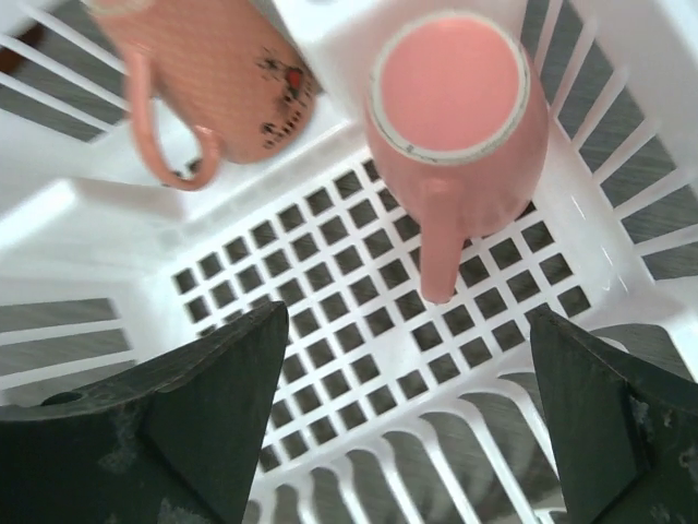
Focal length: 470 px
[request] Would a person carrying the pink mug at pixel (458,119) over to the dish rack at pixel (108,264) have to move it toward the right or the left side of the photo? Format: JSON
[reply] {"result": "left"}
[request] For the dish rack at pixel (108,264) to reach the pink mug at pixel (458,119), which depth direction relative to the camera is needed: farther or closer? Format: JSON
[reply] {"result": "closer"}
[request] Looking from the pink mug at pixel (458,119) in the image, is the dish rack at pixel (108,264) up or down? Format: JSON
[reply] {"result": "down"}
